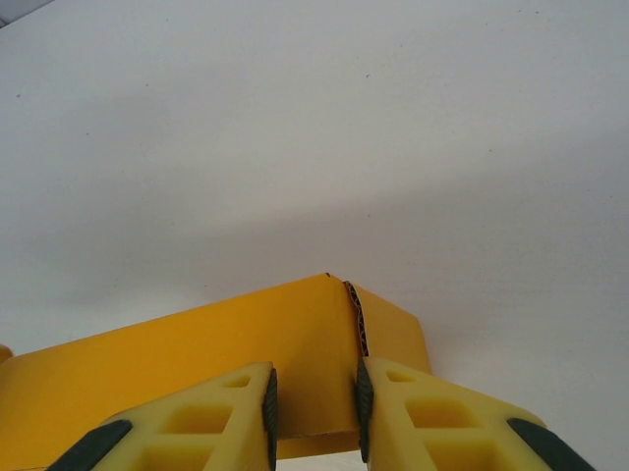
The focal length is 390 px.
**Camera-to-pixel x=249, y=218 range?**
10.2 inches

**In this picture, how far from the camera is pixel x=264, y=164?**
10.5 inches

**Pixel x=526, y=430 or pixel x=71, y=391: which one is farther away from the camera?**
Pixel x=71, y=391

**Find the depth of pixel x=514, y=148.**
7.7 inches

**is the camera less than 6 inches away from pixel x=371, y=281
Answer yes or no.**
No

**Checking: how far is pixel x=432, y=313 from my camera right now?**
7.4 inches

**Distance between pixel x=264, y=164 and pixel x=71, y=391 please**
7.0 inches

